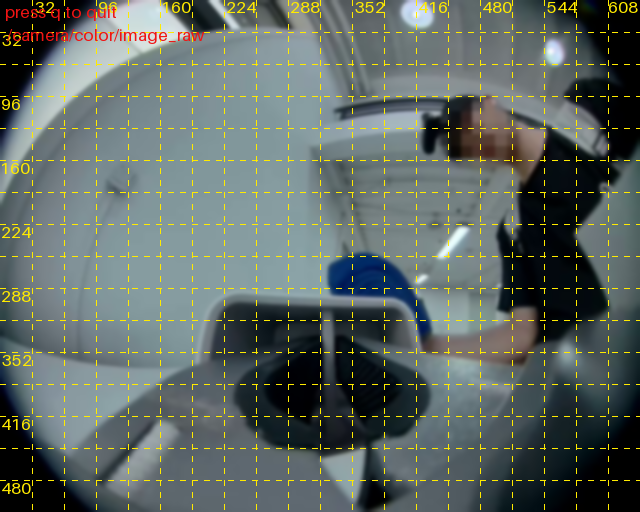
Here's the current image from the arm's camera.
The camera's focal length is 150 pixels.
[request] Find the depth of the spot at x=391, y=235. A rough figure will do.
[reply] 2.7 meters.
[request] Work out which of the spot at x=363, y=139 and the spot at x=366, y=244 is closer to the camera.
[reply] The spot at x=363, y=139.
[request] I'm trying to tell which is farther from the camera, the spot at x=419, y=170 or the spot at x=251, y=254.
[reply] The spot at x=419, y=170.
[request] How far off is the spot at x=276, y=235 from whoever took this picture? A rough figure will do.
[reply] 0.9 meters.
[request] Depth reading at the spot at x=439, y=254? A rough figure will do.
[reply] 2.3 meters.
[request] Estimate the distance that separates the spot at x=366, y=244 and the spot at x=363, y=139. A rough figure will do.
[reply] 2.4 meters.
